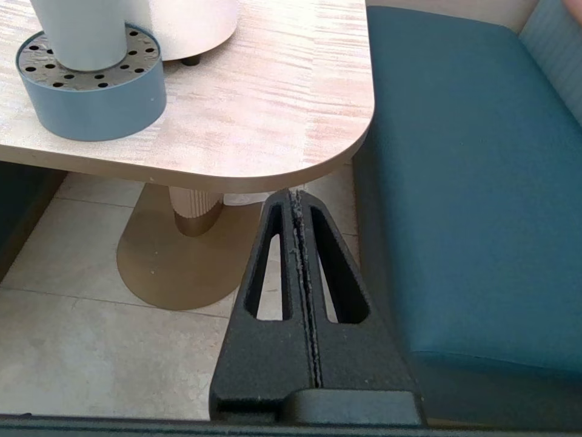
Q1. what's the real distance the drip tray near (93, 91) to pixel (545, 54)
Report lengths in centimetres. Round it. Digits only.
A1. 124

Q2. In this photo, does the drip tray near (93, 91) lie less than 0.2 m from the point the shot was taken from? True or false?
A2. False.

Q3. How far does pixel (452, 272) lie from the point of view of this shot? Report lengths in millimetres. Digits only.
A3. 649

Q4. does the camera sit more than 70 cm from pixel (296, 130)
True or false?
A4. False.

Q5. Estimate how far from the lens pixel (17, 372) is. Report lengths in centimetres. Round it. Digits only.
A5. 85

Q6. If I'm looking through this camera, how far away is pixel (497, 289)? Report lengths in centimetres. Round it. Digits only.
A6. 64

